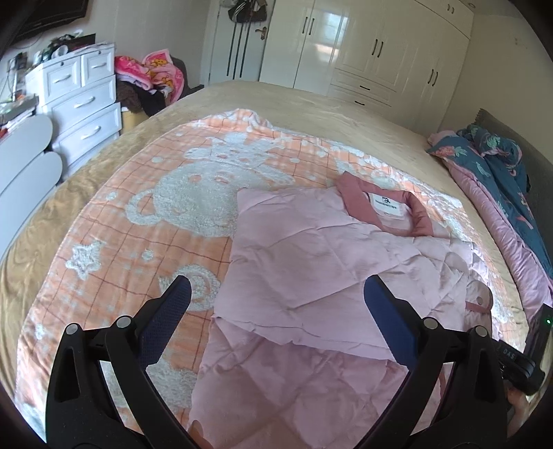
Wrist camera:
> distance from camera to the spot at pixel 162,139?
About 44.0 centimetres
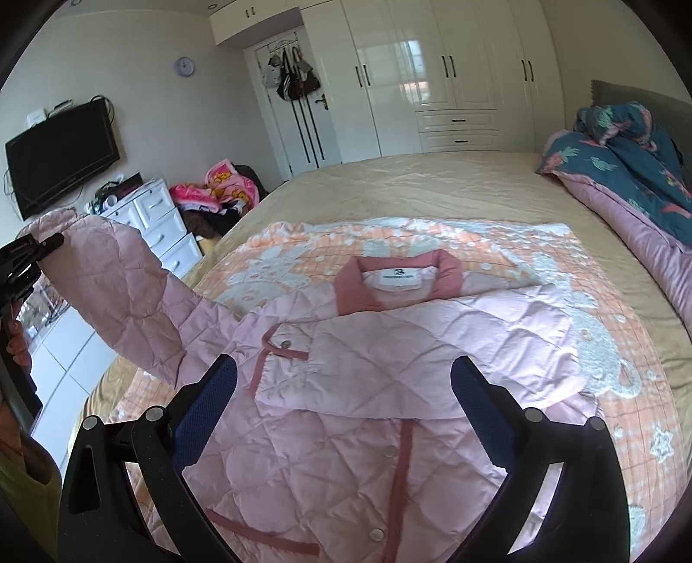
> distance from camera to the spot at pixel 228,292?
About 61.0 centimetres
